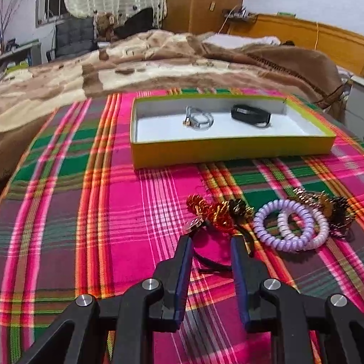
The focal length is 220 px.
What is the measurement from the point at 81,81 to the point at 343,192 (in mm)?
849

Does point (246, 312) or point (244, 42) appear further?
point (244, 42)

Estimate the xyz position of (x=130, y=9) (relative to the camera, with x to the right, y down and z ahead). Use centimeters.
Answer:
(-69.6, -201.1, 196.8)

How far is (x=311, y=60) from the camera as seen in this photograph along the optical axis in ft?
2.49

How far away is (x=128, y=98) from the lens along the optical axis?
422 millimetres

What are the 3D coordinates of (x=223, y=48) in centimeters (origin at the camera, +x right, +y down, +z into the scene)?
(25.0, -89.7, 125.5)

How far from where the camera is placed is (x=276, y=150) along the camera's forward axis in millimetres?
256

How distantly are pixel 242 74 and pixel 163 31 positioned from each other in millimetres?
862

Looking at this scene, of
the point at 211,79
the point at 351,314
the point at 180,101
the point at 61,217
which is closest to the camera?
the point at 351,314

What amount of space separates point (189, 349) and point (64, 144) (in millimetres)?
294

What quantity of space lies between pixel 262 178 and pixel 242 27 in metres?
2.06

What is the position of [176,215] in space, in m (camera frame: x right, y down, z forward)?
(-0.005, 0.029, 0.193)

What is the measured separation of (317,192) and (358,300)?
12.3 cm

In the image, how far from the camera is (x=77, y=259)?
0.15 metres

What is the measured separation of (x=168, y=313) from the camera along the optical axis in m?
0.07

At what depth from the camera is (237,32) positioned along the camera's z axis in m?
1.72

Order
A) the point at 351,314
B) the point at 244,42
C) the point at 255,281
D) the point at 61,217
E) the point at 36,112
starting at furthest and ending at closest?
the point at 244,42 > the point at 36,112 > the point at 61,217 > the point at 255,281 > the point at 351,314

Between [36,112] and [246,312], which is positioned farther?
[36,112]

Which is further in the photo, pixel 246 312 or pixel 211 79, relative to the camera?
pixel 211 79

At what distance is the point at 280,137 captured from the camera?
0.24 m

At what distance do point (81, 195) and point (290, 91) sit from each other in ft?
2.60

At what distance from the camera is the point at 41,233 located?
0.558 feet

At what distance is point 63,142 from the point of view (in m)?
0.29
